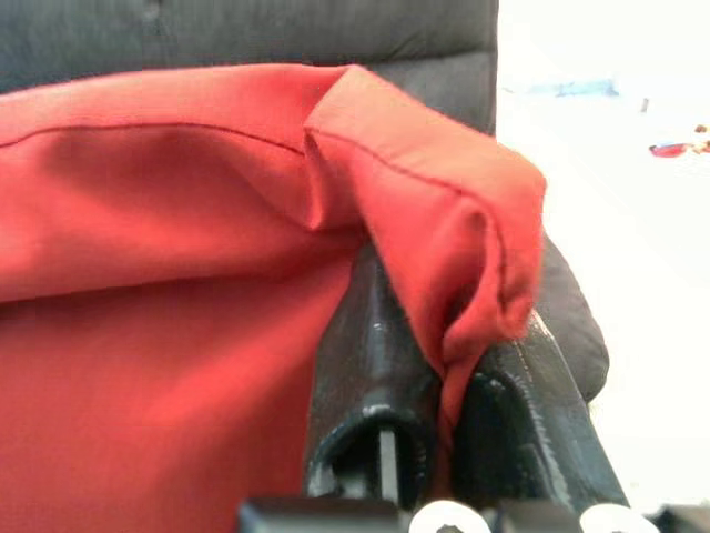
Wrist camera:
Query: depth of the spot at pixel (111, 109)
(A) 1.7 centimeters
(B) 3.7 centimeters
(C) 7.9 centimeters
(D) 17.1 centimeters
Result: C
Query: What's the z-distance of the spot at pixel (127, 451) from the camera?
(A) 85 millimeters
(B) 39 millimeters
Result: A
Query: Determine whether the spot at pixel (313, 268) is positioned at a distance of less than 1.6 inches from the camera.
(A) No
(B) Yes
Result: A
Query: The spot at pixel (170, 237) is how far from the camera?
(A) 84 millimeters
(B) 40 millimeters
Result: A
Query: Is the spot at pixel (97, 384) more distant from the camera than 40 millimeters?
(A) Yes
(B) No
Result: A
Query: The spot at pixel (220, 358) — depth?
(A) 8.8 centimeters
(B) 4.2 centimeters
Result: A
